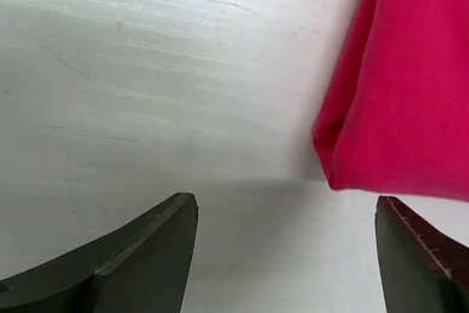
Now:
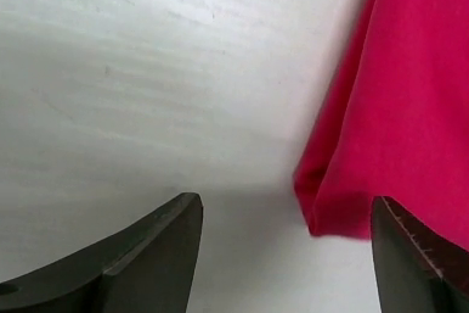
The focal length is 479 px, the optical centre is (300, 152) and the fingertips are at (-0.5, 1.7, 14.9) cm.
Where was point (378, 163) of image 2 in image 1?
[397, 114]
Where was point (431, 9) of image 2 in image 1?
out of view
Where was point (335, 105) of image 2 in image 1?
[353, 55]
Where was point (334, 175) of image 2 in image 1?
[352, 128]
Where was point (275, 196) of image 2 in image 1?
[293, 153]
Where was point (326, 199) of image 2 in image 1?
[344, 153]
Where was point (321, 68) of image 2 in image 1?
[337, 18]
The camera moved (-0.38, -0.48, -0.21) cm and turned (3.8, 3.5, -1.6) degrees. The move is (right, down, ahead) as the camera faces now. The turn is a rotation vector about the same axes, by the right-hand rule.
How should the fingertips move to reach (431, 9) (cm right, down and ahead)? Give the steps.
Same point in image 1: out of view, so can't triangulate
Depth by eye: about 16.3 cm
Right of the camera = (x - centre x) * depth / focal length = (431 - 300) * 16.3 / 479 = 4.5 cm
Down from the camera = (y - centre y) * depth / focal length = (9 - 152) * 16.3 / 479 = -4.9 cm
Offset = (right, down, depth) - fingertips = (4.5, -4.9, 16.3) - (-0.5, 1.7, 14.9) = (5.0, -6.6, 1.4) cm
Would closing now pinch that exact spot? no
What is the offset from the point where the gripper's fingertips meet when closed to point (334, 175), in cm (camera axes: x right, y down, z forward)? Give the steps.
Same point in image 1: (352, 128)
Lens distortion: small, but there's too little parallax to triangulate reliably
Depth by eye: about 16.1 cm
Right of the camera = (x - centre x) * depth / focal length = (334 - 300) * 16.1 / 479 = 1.1 cm
Down from the camera = (y - centre y) * depth / focal length = (175 - 152) * 16.1 / 479 = 0.8 cm
Offset = (right, down, depth) - fingertips = (1.1, 0.8, 16.1) - (-0.5, 1.7, 14.9) = (1.6, -0.9, 1.2) cm
Would closing now pinch that exact spot? maybe
